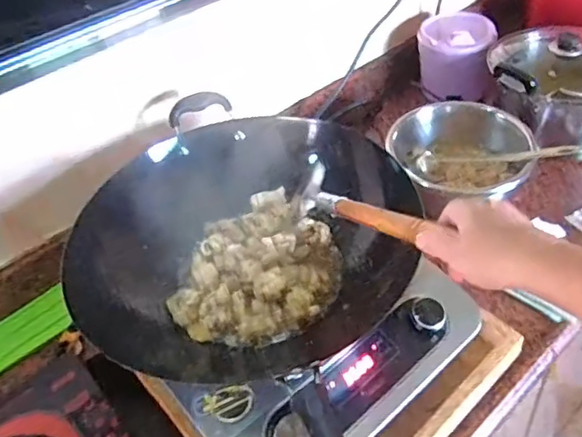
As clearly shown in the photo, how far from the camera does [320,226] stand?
772 millimetres

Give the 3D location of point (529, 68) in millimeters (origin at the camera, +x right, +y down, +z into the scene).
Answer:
(457, -287, 1045)

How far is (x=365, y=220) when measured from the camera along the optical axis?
57.8 centimetres

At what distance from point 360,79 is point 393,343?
63.8 centimetres

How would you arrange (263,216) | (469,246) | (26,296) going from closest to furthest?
1. (469,246)
2. (263,216)
3. (26,296)

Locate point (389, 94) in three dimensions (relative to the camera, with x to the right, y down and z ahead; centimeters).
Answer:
(20.3, -25.4, 114.4)

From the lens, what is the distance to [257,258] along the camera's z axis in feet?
2.459

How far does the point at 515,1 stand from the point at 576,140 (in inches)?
18.63

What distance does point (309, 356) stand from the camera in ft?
2.234

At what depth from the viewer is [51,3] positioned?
81.3 centimetres

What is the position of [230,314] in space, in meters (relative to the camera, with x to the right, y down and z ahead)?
(-0.070, 0.113, 0.696)

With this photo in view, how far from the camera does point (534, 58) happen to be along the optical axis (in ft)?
3.374

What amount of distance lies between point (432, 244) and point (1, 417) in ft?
2.038

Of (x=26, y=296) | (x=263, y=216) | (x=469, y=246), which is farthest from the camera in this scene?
(x=26, y=296)

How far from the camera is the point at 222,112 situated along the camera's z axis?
0.841 meters

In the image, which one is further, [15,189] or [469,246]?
[15,189]

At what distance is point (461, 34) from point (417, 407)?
0.718 meters

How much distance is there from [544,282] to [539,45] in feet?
2.531

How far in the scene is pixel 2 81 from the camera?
2.607 ft

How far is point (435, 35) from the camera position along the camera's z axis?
109.5cm

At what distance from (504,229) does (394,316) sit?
286mm

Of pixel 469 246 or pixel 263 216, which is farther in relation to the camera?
pixel 263 216
